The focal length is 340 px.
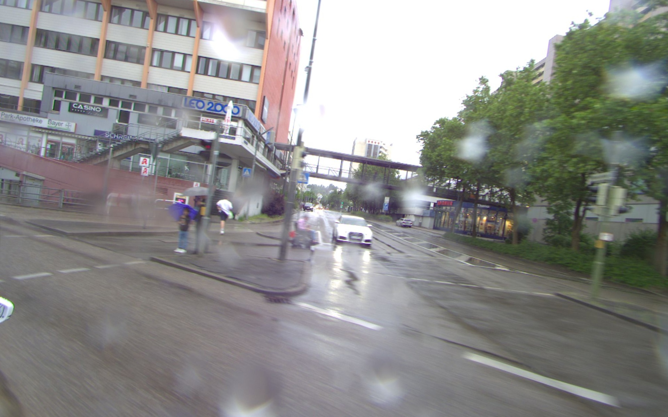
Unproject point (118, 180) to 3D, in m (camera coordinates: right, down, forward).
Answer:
(-15.21, -2.54, 24.11)

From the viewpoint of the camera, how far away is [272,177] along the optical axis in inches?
1857

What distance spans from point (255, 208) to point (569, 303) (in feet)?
80.8

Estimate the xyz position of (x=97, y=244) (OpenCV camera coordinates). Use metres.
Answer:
(-6.75, 0.71, 9.73)

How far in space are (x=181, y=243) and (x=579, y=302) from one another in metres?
10.8

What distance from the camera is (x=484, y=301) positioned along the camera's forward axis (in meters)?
7.71

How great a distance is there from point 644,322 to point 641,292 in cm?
1150

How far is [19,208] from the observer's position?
1728 cm

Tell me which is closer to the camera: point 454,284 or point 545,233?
point 454,284

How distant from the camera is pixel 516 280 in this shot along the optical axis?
1200 centimetres

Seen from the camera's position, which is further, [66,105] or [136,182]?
[66,105]

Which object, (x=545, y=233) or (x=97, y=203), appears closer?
(x=97, y=203)

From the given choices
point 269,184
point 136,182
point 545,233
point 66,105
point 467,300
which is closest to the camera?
point 467,300

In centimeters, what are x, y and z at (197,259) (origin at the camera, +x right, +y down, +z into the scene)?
(-340, 98, 844)

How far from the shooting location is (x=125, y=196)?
2145 cm

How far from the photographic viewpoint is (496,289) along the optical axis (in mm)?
9506

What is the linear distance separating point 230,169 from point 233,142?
720cm

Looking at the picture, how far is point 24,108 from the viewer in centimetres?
3188

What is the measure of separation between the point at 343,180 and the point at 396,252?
30960 mm

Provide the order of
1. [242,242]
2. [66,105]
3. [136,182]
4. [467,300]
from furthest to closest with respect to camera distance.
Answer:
[66,105], [136,182], [242,242], [467,300]

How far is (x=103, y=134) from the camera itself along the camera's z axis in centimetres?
3133

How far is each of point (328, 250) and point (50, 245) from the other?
29.0 ft

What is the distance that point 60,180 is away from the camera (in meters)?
21.4
